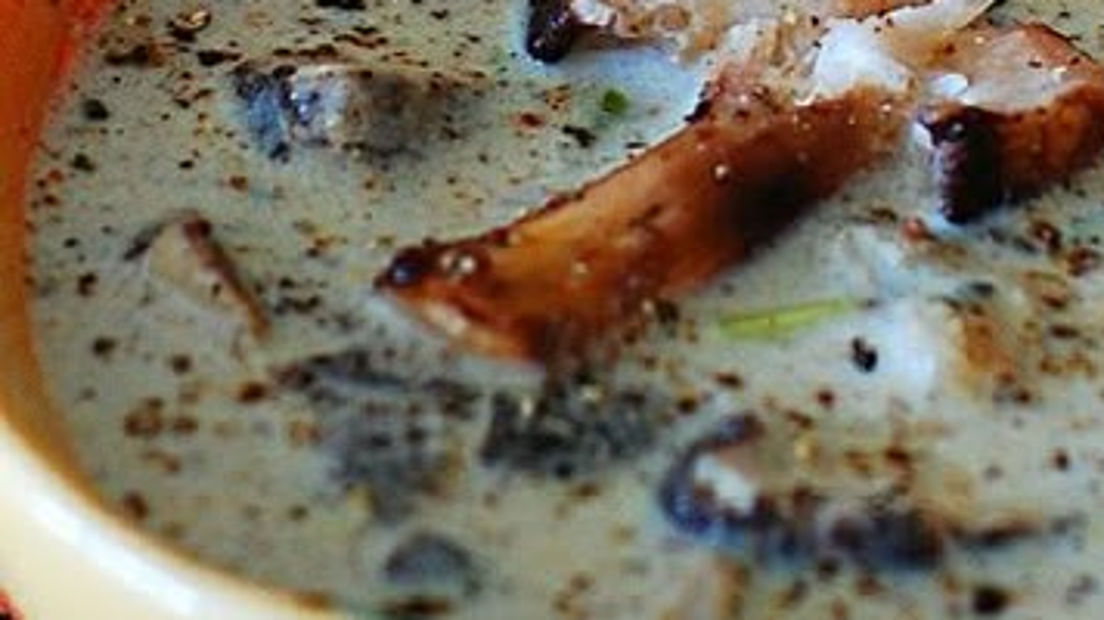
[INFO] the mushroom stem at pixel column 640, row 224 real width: 0.010 m
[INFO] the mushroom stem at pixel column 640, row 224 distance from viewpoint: 0.376 m
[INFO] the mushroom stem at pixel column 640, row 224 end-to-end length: 0.038 m
